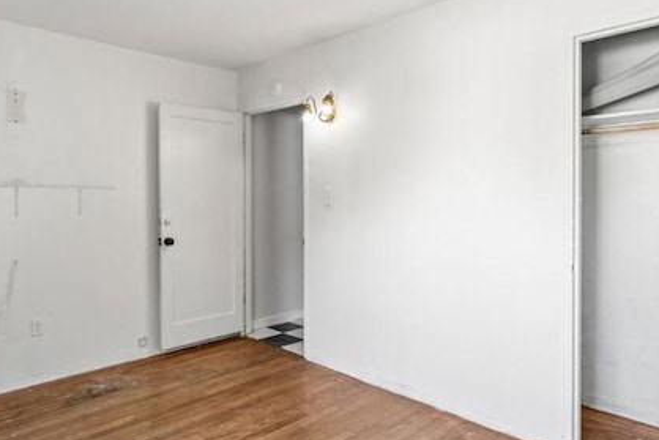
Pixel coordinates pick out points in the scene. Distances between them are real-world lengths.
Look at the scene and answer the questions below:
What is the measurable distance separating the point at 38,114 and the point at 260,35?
1.71 meters

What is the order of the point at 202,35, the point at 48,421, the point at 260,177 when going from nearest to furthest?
1. the point at 48,421
2. the point at 202,35
3. the point at 260,177

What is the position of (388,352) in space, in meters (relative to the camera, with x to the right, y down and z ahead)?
(0.39, 0.90, 3.52)

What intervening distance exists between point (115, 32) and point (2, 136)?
1.08 metres

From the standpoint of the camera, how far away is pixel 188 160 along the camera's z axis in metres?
4.20

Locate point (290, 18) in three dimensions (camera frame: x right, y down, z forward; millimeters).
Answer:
(-268, -1365, 3322)

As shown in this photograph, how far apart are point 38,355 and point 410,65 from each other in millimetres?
3287

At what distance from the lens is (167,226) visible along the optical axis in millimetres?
4059

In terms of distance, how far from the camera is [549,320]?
2770 mm

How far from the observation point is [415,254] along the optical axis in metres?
3.35

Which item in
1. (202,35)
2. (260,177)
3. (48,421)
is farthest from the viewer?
(260,177)

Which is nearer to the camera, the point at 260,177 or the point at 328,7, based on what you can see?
the point at 328,7

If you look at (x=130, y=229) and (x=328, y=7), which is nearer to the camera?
(x=328, y=7)

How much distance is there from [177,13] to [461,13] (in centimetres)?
179

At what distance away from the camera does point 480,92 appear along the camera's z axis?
2.99 meters

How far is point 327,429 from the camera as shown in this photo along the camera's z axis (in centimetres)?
289

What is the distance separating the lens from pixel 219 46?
388 centimetres

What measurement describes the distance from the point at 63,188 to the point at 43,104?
618mm

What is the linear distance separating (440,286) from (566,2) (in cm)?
171

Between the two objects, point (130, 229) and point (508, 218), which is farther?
point (130, 229)

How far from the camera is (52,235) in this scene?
349 centimetres

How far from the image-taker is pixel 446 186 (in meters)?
3.17

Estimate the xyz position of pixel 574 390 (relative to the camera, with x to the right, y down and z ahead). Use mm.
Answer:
(1236, 863, 2710)
